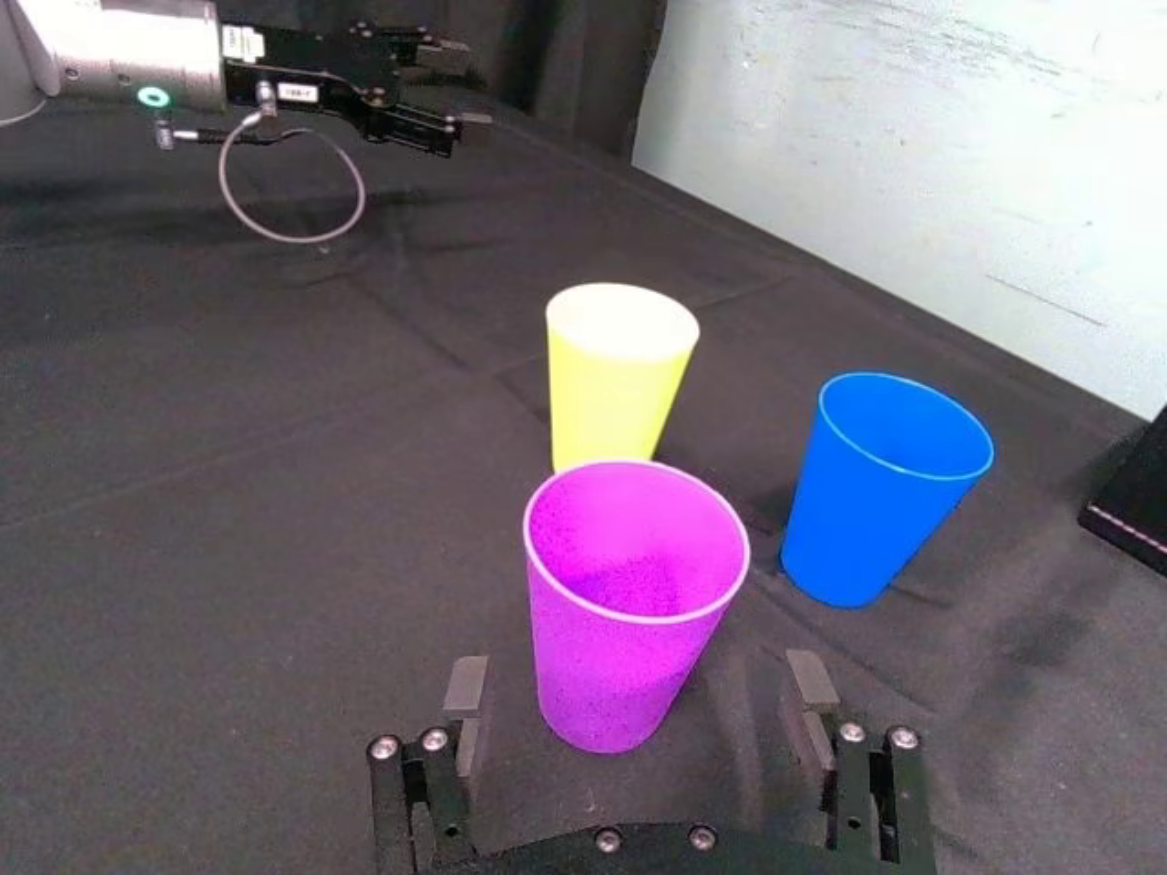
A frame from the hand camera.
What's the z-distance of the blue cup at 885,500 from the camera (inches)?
9.8 inches.

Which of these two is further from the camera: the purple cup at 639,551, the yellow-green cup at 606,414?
The yellow-green cup.

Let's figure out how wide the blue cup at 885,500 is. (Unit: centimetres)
5.6 centimetres.

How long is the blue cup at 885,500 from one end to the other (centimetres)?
9.3 centimetres.

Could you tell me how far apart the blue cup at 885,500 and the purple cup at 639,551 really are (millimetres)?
88 millimetres.

